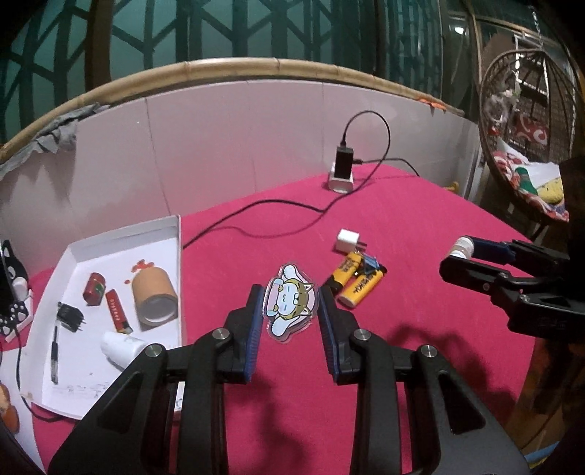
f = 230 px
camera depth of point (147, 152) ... 0.32 meters.
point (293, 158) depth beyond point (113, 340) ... 0.35 meters.
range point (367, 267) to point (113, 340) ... 0.30 meters.
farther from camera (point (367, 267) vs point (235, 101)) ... Point (235, 101).
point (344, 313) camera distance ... 0.09 meters.
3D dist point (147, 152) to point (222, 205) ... 0.19 meters.
